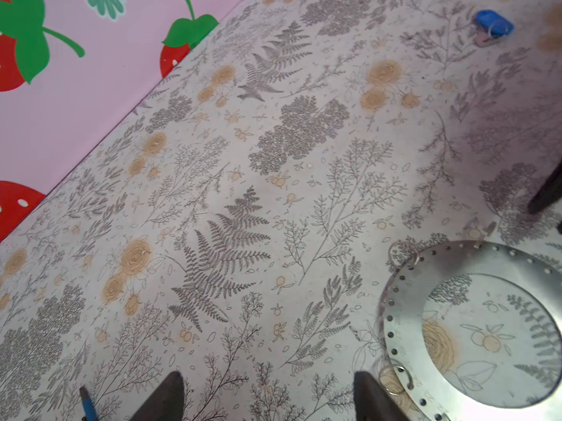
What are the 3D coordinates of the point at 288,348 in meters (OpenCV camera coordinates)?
(0.006, 0.113, 0.227)

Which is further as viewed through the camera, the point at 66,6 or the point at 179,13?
the point at 179,13

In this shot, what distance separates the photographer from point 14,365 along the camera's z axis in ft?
0.968

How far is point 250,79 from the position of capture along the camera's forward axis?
1.354 feet

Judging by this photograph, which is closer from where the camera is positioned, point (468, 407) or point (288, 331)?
point (468, 407)

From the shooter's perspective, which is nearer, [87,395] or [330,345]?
[330,345]

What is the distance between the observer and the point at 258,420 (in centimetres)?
20.7

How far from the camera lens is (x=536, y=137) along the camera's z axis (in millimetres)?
256

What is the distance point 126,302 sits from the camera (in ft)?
0.961

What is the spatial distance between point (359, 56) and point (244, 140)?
0.596 feet

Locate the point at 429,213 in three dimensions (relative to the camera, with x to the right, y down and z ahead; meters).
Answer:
(0.133, 0.004, 0.249)

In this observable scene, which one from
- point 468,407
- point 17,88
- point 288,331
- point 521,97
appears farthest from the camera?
point 17,88

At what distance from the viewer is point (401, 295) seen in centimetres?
22.1

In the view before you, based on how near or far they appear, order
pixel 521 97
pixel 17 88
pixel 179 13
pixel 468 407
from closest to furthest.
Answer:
pixel 468 407
pixel 521 97
pixel 17 88
pixel 179 13

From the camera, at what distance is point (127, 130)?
444 millimetres

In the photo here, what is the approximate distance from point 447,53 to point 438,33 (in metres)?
0.035

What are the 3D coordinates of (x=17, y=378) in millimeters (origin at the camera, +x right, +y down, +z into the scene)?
(-306, 181, 286)

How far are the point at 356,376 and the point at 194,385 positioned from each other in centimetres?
19.9

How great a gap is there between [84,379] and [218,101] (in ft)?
1.206

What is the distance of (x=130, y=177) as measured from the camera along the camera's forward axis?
1.276ft

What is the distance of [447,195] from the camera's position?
25.3cm

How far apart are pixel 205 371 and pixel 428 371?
185 mm

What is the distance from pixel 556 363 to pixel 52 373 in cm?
45.5
